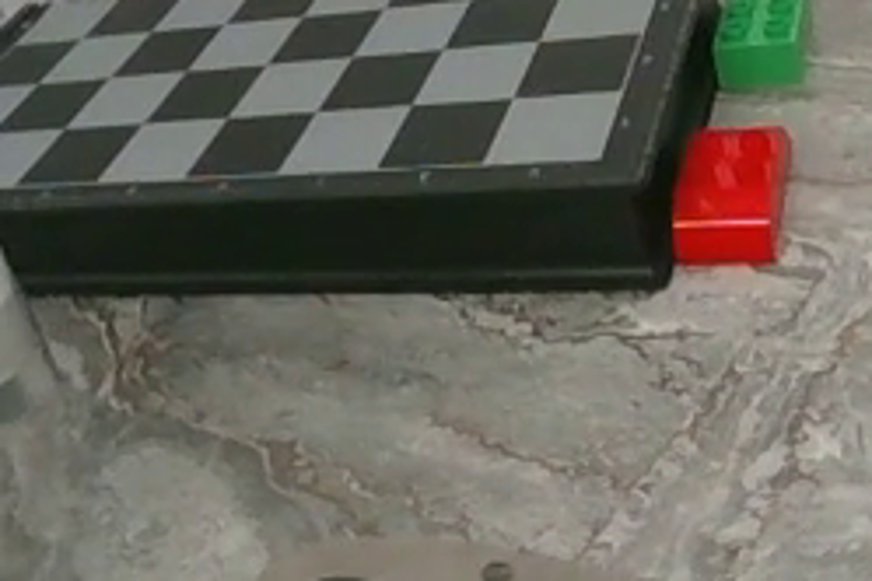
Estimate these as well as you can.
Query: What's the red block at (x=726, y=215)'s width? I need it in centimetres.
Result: approximately 3.5 centimetres
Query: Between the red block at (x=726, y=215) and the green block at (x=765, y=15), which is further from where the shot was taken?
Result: the green block
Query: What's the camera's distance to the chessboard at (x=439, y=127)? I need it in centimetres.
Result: approximately 48.9 centimetres
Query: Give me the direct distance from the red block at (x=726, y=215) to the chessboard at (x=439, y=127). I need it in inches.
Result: approximately 4.2 inches
